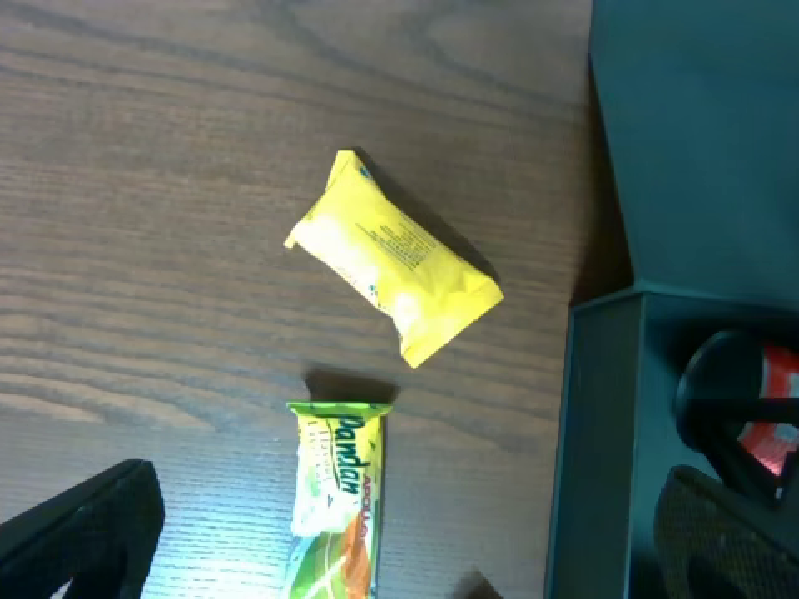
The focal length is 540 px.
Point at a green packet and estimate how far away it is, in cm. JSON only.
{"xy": [340, 426], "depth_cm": 27.7}
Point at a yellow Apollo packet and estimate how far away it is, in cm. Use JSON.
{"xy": [418, 282], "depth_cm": 28.2}
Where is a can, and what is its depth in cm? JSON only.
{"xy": [743, 368], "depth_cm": 25.7}
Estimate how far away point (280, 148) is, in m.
0.319
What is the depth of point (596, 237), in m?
0.326
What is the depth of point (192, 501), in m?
0.293
